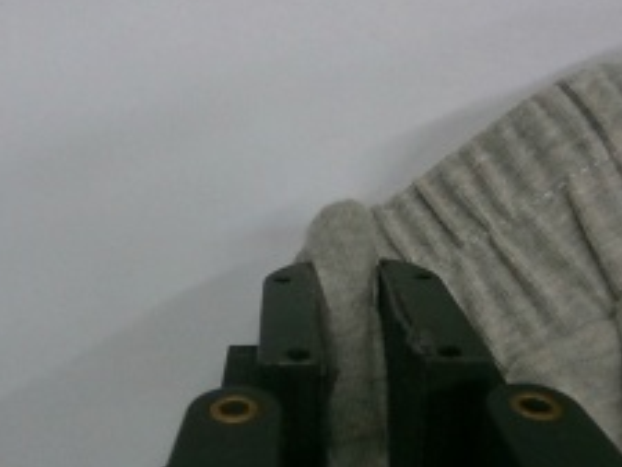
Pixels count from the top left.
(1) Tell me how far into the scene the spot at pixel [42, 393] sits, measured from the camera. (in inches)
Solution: Close to 4.2 inches.
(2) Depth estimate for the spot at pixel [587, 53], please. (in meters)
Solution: Depth: 0.183 meters.
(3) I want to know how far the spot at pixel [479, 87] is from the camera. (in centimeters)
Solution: 16.8 centimeters or so.
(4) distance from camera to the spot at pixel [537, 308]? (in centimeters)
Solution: It's 11.9 centimeters away.
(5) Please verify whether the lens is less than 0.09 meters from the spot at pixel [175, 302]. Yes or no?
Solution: no
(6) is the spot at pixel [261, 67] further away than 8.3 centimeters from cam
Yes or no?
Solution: yes
